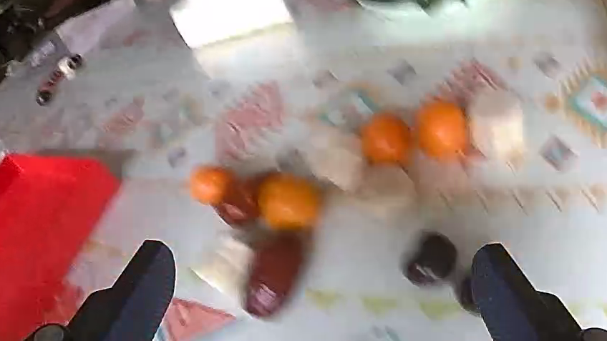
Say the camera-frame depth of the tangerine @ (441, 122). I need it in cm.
About 24.7 centimeters.
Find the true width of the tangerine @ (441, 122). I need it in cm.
About 3.1 centimeters across.
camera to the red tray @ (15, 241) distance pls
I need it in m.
Looks like 0.364 meters.
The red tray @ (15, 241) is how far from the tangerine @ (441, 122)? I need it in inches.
They're about 16.6 inches apart.
